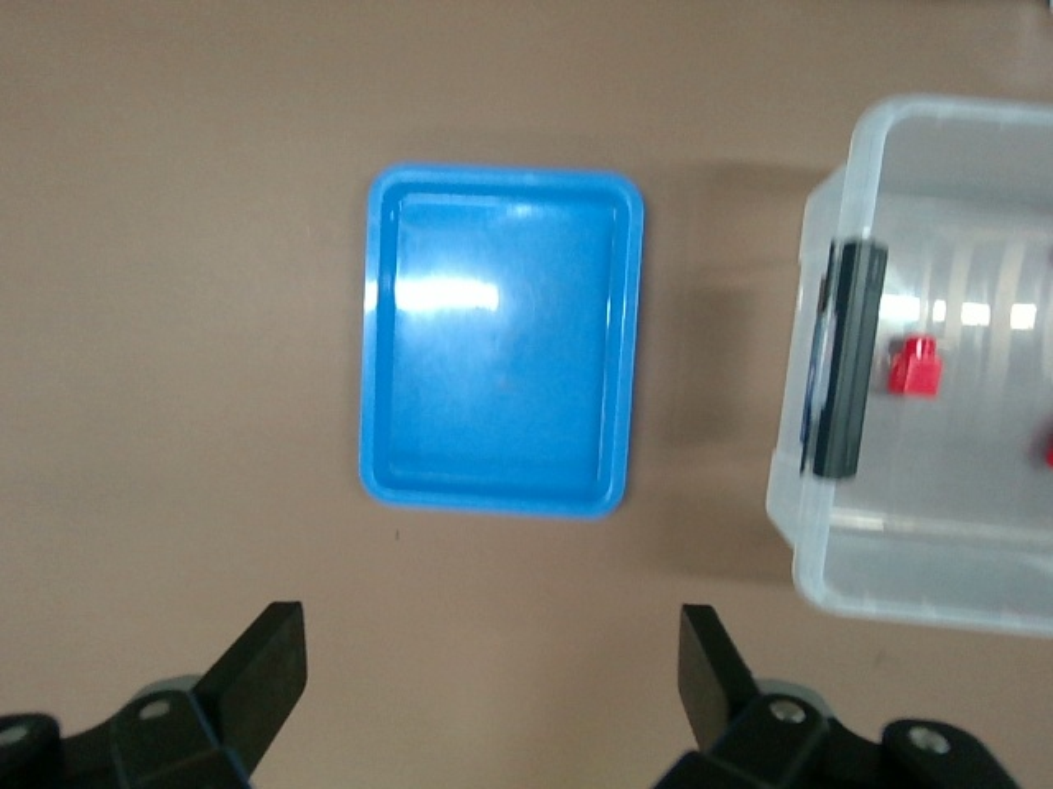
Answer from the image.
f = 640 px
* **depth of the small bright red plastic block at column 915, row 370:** 605 millimeters
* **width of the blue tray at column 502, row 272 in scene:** 265 millimeters
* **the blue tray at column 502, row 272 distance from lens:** 640 millimeters
